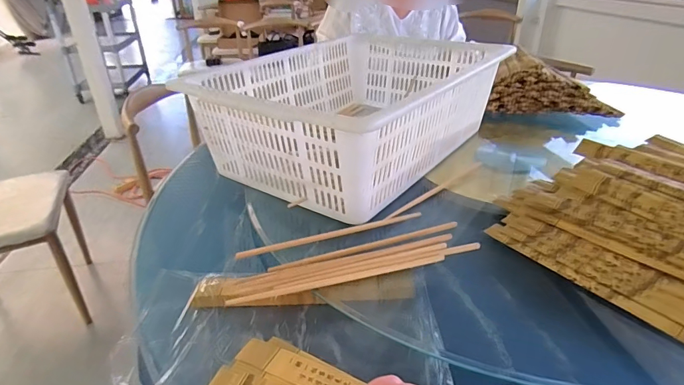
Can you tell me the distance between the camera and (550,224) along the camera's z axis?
1.622ft

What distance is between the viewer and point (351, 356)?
0.423 meters

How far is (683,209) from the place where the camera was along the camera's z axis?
0.433 m

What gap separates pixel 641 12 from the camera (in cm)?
170.4

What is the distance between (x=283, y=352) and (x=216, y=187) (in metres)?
0.391

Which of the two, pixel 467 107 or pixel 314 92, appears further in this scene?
pixel 314 92

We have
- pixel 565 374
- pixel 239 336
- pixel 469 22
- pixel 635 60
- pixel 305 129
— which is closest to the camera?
pixel 565 374

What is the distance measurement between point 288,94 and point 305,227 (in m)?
0.311

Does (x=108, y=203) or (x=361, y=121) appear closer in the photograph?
(x=361, y=121)

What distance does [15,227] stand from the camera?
1152 millimetres

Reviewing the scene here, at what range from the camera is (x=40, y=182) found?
1.241m

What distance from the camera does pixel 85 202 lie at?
1829 mm

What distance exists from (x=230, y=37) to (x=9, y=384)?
77.48 inches

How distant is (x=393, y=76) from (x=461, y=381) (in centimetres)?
65.4

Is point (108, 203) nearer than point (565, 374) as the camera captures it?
No

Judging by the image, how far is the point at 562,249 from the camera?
47.0cm

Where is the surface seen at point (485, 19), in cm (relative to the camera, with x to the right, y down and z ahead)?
(75.4, -91.1, 215.4)

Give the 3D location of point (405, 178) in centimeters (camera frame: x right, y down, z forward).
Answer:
(9.4, -2.0, 60.4)

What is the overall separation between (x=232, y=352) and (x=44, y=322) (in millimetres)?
1275

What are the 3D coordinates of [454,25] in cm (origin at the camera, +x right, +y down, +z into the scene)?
(32.7, -48.5, 118.6)

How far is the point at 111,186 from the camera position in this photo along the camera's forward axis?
1.968 meters

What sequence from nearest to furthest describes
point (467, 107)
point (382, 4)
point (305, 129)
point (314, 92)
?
point (305, 129) → point (467, 107) → point (314, 92) → point (382, 4)

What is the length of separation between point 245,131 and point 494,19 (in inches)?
78.26
